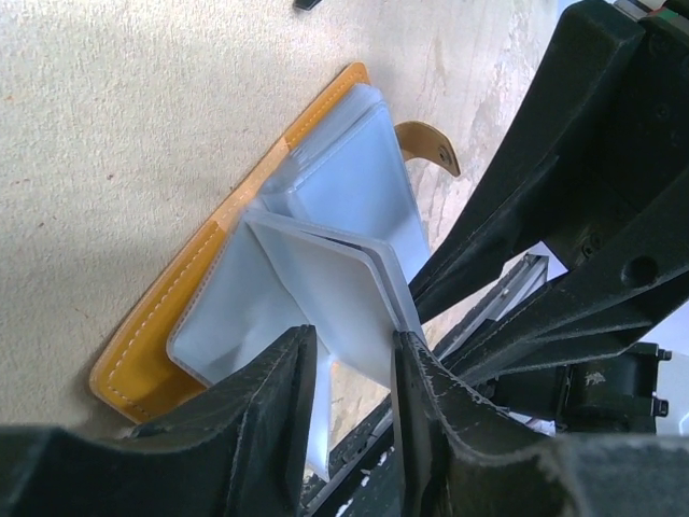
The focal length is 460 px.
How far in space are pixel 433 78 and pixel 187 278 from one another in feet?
0.67

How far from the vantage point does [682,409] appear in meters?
0.33

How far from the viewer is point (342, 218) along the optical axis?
0.17 meters

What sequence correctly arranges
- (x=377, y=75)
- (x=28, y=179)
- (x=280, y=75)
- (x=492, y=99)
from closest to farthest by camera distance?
1. (x=28, y=179)
2. (x=280, y=75)
3. (x=377, y=75)
4. (x=492, y=99)

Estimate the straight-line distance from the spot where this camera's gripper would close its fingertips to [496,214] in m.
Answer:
0.06

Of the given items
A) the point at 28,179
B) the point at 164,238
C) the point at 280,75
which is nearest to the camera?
the point at 28,179

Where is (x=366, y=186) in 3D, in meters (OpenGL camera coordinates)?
(0.009, 0.028, -0.181)

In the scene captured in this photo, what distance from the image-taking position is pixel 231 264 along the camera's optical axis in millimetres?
148

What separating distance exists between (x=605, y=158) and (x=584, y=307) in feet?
0.18

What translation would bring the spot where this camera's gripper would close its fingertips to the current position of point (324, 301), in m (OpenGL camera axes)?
(-0.009, 0.011, -0.014)

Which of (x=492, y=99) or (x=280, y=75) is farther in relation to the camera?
(x=492, y=99)

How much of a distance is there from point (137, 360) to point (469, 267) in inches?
4.40

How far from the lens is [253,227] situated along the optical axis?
15.2cm

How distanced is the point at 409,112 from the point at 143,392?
0.19 meters

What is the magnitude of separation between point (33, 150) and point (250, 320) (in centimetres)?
7.5

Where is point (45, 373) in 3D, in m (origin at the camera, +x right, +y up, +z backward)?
(-0.070, -0.027, -0.112)

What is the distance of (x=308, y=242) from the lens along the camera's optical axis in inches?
5.71

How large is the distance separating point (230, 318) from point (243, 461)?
0.265ft

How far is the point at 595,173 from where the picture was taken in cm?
15.5

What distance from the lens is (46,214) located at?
10.8 cm

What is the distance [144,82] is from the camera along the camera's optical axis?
0.12 m

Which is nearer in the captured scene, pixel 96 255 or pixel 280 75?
pixel 96 255

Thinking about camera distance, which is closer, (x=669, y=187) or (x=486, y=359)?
(x=669, y=187)

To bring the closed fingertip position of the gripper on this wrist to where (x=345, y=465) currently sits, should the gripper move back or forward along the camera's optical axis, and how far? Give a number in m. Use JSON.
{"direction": "forward", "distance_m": 0.101}

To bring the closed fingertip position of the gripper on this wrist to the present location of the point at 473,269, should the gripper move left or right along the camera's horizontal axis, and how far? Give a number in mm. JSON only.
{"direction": "right", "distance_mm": 46}

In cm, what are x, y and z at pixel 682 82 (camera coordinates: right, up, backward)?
(9.0, 4.7, -11.6)

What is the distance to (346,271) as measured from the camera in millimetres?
143
